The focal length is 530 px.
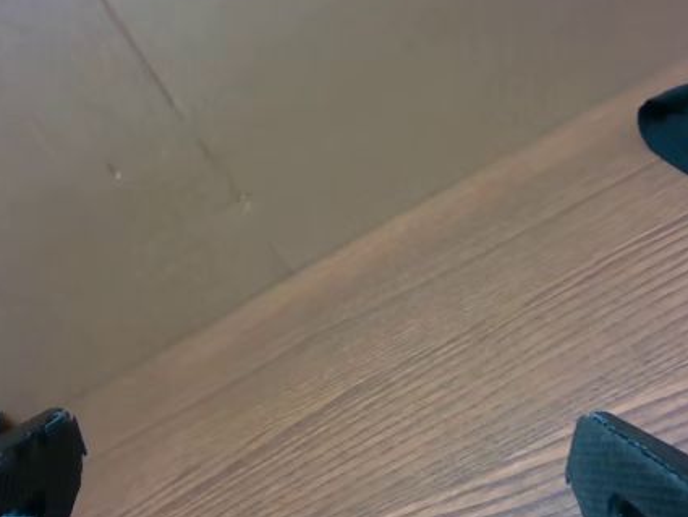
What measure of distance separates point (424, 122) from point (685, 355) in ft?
1.236

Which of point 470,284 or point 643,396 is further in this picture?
point 470,284

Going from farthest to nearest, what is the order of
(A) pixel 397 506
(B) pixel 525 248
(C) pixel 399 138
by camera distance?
(C) pixel 399 138 > (B) pixel 525 248 > (A) pixel 397 506

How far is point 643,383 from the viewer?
0.290 meters

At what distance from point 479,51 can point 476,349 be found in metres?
0.347

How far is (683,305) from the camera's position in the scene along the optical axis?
0.316 m

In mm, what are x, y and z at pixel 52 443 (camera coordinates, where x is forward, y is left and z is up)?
(85, 48, -30)

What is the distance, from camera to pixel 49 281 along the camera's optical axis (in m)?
0.625

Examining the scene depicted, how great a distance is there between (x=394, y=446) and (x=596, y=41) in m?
0.488

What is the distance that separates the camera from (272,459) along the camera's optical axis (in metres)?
0.397

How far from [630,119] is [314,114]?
0.323 metres

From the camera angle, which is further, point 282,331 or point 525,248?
point 282,331

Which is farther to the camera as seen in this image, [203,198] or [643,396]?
[203,198]

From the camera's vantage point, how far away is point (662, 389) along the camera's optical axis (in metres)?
0.280

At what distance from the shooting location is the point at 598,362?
1.036ft

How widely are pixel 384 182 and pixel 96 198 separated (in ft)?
1.090

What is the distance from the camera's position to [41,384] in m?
0.689

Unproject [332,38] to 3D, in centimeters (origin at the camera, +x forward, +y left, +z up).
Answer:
(54.3, 1.2, 23.1)

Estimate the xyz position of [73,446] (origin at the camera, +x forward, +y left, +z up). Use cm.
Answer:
(9.2, 4.8, -3.3)

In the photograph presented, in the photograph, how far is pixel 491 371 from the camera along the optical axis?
353 millimetres

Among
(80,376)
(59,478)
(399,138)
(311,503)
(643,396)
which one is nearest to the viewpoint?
(59,478)

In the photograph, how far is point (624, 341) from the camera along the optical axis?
318 millimetres

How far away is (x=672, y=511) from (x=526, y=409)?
0.258m
